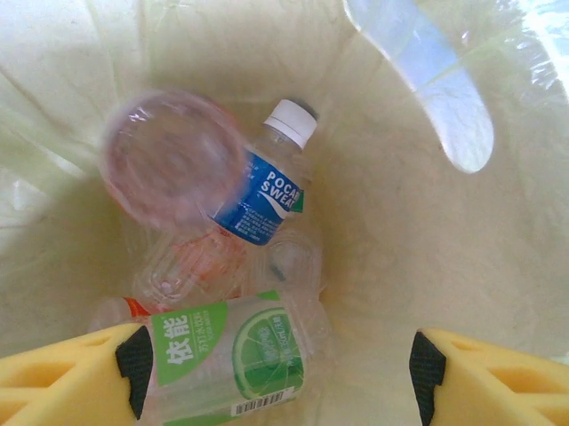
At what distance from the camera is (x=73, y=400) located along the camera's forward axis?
6.1 cm

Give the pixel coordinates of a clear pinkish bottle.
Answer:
(173, 161)

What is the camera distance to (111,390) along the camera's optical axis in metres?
0.07

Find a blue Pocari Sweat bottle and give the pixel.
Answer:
(267, 185)

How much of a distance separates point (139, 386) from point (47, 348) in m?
0.02

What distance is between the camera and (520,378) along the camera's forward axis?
2.79 inches

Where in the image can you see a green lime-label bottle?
[233,350]

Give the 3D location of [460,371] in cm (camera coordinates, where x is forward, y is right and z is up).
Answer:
(7.0, 3.7, -3.2)

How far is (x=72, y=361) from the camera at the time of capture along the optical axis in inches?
2.78

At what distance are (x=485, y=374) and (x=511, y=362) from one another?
0.01 metres

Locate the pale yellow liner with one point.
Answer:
[428,257]

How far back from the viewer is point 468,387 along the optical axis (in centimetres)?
6.8

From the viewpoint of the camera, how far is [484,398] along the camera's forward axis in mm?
62

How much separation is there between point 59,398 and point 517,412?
75 mm

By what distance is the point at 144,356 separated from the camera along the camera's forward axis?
0.297 ft

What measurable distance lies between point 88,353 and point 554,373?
9.4cm

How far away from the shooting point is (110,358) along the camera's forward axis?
0.07 meters

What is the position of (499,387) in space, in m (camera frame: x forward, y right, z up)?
(0.062, 0.040, -0.031)
